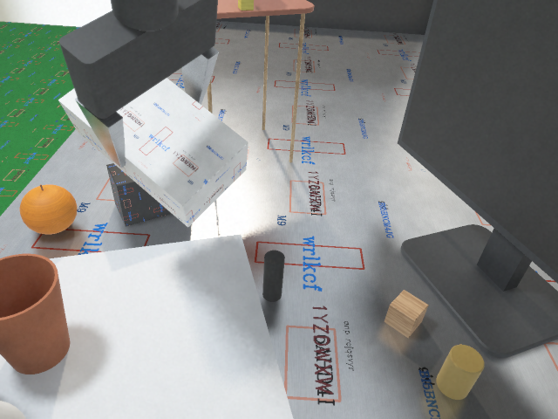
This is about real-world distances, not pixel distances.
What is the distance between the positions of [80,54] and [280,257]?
1.099 feet

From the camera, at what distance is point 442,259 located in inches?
25.74

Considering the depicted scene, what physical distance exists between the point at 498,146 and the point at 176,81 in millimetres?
857

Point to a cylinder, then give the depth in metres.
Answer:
[273, 275], 0.552 metres

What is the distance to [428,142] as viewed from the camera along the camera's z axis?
2.251 ft

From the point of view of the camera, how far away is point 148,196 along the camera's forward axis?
67.7 centimetres

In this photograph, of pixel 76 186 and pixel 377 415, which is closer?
pixel 377 415

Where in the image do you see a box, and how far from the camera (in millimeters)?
[173, 148], 426 millimeters

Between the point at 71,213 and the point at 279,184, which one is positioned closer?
the point at 71,213

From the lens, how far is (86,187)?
2.508 ft

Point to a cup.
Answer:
(37, 326)

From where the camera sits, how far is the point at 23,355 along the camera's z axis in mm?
454

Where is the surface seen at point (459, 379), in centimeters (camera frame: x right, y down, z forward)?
(19.4, 18.3, 46.5)

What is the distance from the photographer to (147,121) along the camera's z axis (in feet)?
1.424

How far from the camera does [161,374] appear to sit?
492 mm

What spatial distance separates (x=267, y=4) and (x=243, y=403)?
572 millimetres

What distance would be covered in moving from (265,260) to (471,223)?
15.81 inches

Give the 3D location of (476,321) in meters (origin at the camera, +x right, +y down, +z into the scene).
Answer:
(0.258, 0.147, 0.565)

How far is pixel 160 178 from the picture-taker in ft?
1.353

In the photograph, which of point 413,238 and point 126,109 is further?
point 413,238
